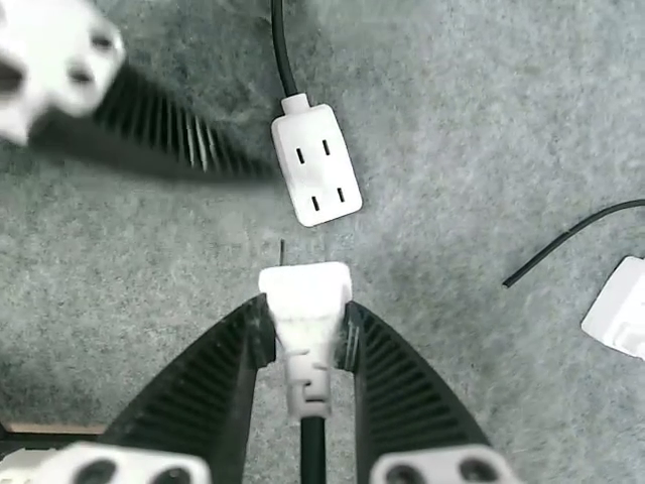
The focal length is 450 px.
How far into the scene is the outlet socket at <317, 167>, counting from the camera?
Roughly 197 millimetres.

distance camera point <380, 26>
Roughly 206 millimetres.

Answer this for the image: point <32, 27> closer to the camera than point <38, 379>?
Yes.

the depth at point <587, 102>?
Roughly 230 millimetres.

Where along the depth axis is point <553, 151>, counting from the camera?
Roughly 232 millimetres.

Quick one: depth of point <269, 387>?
Roughly 235 millimetres.

